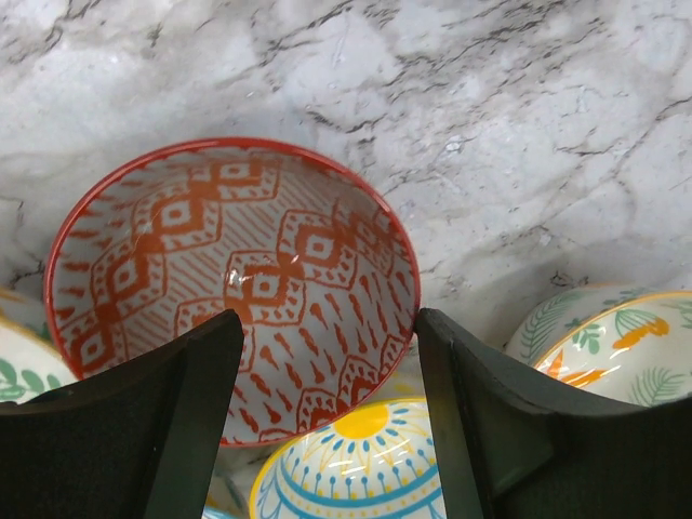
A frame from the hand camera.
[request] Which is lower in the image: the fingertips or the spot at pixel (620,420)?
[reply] The spot at pixel (620,420).
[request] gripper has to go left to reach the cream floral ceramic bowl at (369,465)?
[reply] No.
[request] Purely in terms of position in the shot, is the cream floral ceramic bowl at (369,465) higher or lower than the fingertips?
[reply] Lower.
